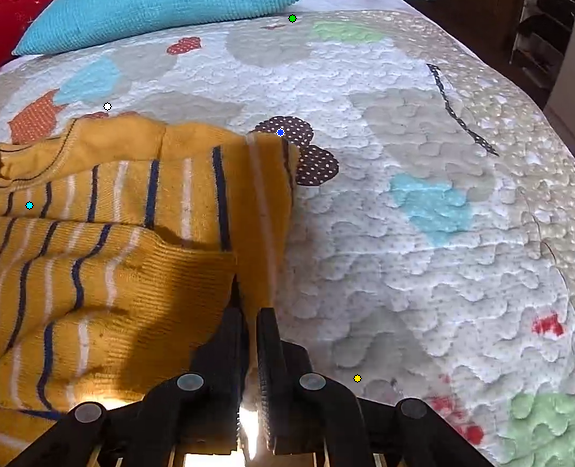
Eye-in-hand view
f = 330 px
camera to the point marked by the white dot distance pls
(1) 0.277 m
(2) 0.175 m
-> 1
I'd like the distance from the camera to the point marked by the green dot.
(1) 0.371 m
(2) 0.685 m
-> 1
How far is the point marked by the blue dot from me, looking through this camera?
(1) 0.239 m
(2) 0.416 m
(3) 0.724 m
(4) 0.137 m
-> 1
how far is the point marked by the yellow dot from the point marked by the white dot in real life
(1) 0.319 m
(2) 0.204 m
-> 1
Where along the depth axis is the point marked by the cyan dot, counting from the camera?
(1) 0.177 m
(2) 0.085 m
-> 1
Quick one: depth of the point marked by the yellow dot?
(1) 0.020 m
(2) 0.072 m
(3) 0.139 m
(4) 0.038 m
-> 3
